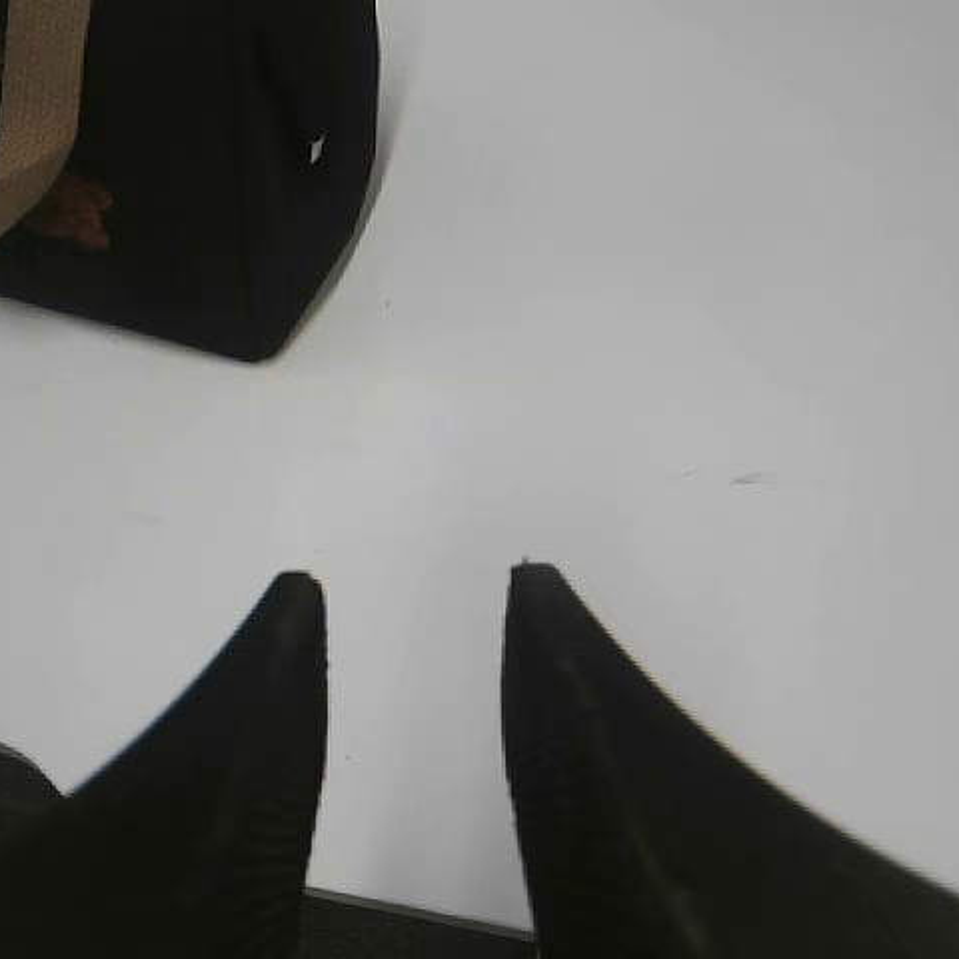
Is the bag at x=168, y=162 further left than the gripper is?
Yes

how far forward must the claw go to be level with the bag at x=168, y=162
10.1 in

